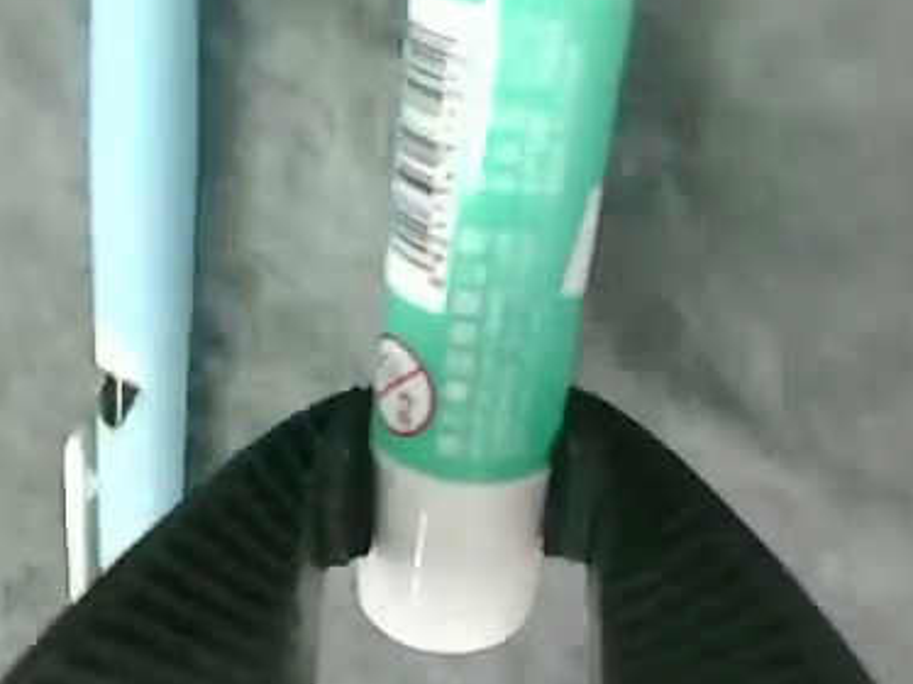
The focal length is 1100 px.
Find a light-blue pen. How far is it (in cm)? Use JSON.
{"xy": [140, 84], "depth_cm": 11.4}
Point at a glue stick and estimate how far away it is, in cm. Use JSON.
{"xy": [491, 196], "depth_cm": 10.0}
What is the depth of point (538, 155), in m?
0.099
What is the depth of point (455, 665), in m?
0.162
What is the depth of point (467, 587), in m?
0.122
